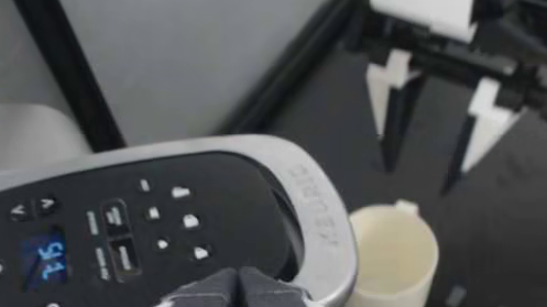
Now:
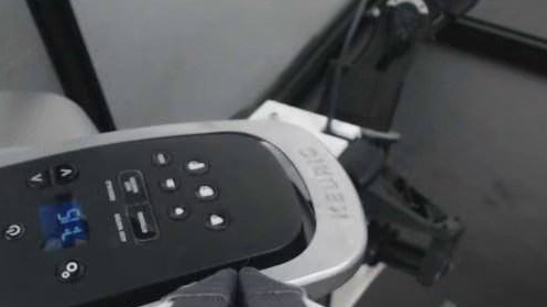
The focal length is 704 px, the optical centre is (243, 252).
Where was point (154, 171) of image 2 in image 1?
[137, 199]
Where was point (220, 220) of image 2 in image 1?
[205, 253]
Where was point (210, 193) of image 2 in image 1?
[195, 222]
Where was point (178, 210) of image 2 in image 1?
[162, 243]
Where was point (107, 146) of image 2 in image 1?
[90, 172]
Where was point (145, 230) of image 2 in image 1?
[128, 266]
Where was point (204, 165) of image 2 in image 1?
[188, 191]
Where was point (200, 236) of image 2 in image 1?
[185, 270]
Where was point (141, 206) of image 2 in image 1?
[123, 239]
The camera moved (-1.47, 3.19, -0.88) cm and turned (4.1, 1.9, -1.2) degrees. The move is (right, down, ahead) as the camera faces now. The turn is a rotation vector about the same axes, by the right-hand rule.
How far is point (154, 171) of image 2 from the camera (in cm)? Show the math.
In image 1: (137, 199)
Lens distortion: small
Corrected for the turn = (137, 199) rotated by (-4.1, -1.9, 1.2) degrees = (114, 247)
Parallax in y = 247 - 171 = 76 px
Pixels from centre = 247 - 252 = -5 px
Depth = (focal length · move down - pixels from centre · move ahead) / parallax = (704 · 3.19 - (-5) · (-0.88)) / 76 = (2245.76 - 4.4) / 76 = 2241.36 / 76 = 29.5 cm
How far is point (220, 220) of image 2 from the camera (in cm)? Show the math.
In image 1: (205, 253)
Lens distortion: small
Corrected for the turn = (205, 253) rotated by (-4.1, -1.9, 1.2) degrees = (181, 302)
Parallax in y = 302 - 220 = 82 px
Pixels from centre = 302 - 252 = 50 px
Depth = (focal length · move down - pixels from centre · move ahead) / parallax = (704 · 3.19 - 50 · (-0.88)) / 82 = (2245.76 - (-44)) / 82 = 2289.76 / 82 = 27.9 cm
